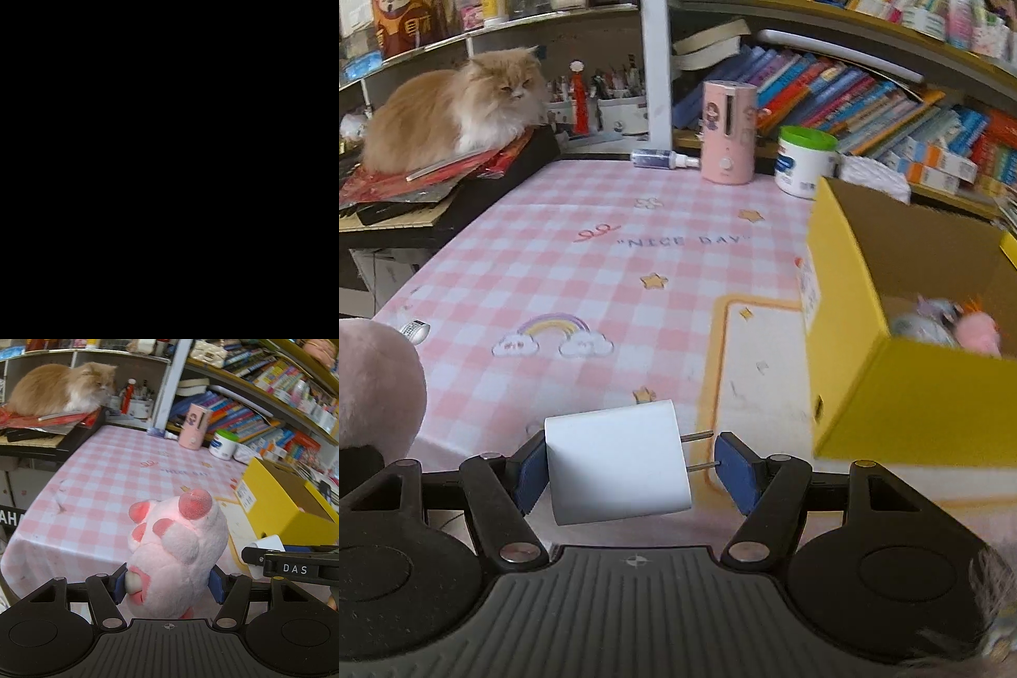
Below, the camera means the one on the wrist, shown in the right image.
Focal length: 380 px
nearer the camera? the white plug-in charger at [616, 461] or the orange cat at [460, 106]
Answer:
the white plug-in charger
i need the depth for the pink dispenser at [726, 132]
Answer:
52.0 centimeters
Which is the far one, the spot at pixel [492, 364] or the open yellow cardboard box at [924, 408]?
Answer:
the spot at pixel [492, 364]
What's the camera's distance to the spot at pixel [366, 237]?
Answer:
49.9 centimeters
